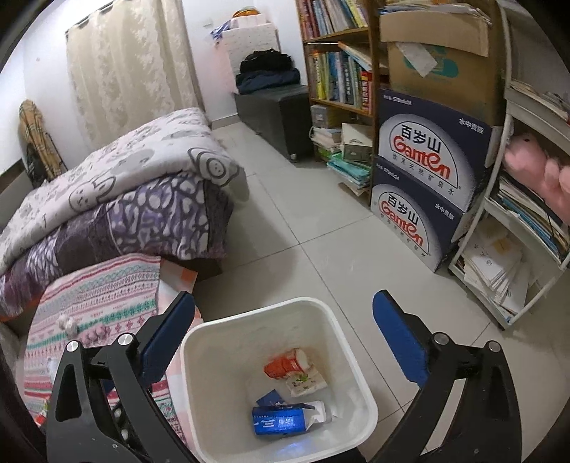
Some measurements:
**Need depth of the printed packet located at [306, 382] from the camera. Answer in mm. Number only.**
381

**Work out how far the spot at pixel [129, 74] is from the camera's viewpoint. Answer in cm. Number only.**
141.7

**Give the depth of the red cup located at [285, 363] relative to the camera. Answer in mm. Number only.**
412

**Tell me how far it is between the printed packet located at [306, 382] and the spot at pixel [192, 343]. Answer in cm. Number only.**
25.8

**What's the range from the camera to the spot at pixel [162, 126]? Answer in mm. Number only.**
1001

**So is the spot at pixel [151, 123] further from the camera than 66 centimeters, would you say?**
yes

